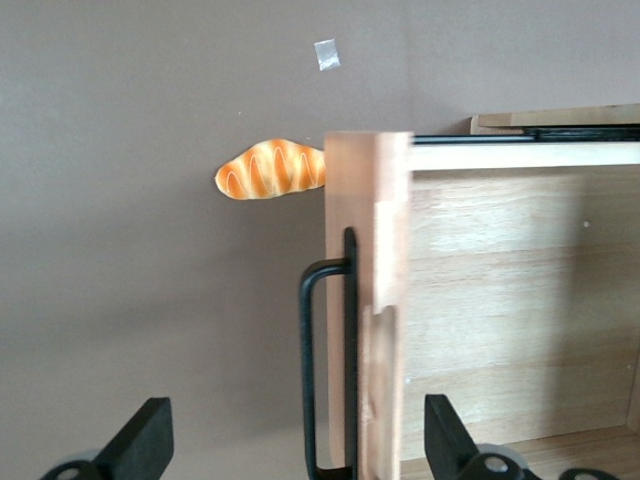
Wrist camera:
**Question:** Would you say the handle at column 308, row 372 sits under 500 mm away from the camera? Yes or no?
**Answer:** Yes.

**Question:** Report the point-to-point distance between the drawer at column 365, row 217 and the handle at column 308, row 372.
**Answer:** Best guess: 114 mm.

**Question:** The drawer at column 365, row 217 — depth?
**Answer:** Maybe 233 mm.

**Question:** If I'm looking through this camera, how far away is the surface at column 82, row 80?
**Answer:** Around 452 mm.

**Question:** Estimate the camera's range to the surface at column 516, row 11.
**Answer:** It's 511 mm away.

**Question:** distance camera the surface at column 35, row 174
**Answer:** 465 mm, roughly.

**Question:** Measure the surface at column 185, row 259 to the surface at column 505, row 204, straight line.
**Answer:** That's roughly 358 mm.

